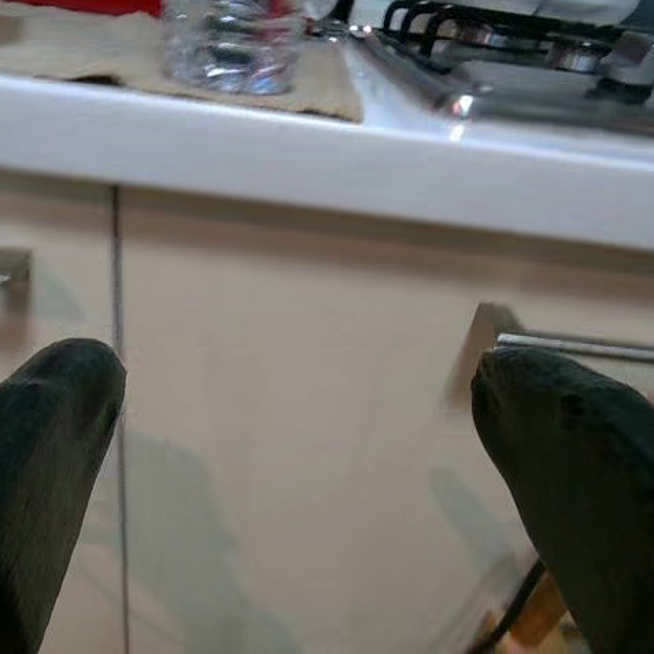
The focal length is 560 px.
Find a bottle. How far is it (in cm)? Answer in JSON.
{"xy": [231, 44], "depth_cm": 23.0}
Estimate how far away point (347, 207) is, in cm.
23.0
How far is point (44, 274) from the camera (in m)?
0.27
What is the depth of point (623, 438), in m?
0.07
